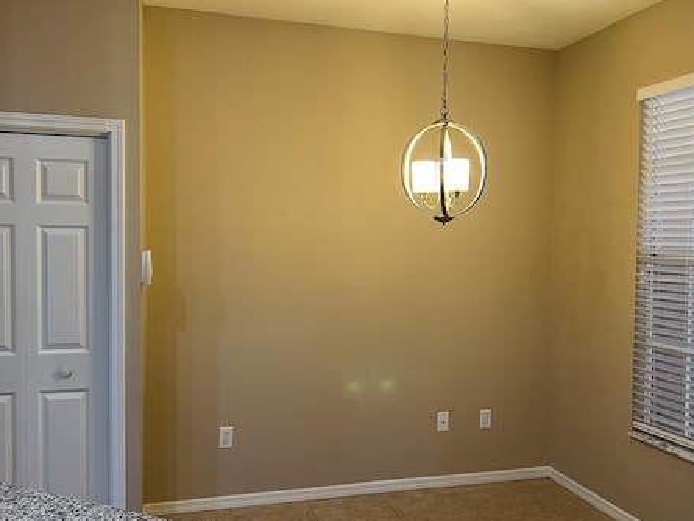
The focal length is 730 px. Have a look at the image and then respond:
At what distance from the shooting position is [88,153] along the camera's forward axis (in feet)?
11.4

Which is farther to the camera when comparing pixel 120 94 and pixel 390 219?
pixel 390 219

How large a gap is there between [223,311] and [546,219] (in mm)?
2067

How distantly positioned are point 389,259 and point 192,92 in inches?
55.8

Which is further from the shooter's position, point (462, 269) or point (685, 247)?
point (462, 269)

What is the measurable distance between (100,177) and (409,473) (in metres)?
2.42

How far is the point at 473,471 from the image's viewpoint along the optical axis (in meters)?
4.46

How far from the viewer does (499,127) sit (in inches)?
175

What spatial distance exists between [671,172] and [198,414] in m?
2.76

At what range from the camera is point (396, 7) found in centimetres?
378

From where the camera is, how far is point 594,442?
409 centimetres

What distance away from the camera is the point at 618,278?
3.87 m

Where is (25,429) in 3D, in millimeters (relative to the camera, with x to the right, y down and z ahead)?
(-1451, 769, 3433)

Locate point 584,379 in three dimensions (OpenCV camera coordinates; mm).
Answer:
(1398, 704, 4211)

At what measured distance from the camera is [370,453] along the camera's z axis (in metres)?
4.30

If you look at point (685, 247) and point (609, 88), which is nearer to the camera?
point (685, 247)

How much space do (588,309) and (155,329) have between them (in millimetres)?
2427

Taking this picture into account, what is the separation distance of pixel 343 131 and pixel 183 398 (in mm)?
1718

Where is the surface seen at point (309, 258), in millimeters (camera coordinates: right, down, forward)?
(-208, -13, 4162)

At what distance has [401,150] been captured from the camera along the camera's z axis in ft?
14.1

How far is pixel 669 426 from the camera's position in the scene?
3.46 m
